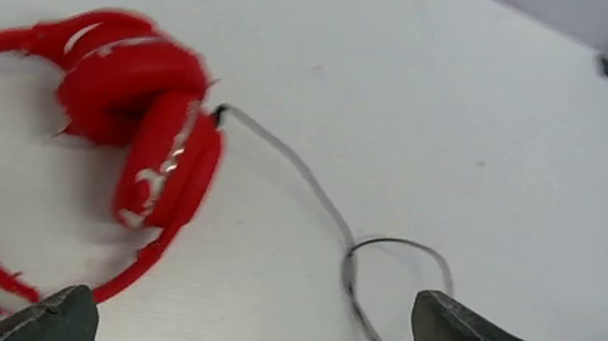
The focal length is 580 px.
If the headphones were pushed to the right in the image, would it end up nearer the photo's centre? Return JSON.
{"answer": "yes"}
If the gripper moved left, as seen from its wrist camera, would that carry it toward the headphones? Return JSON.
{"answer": "yes"}
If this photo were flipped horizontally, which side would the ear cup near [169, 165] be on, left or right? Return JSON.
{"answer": "right"}
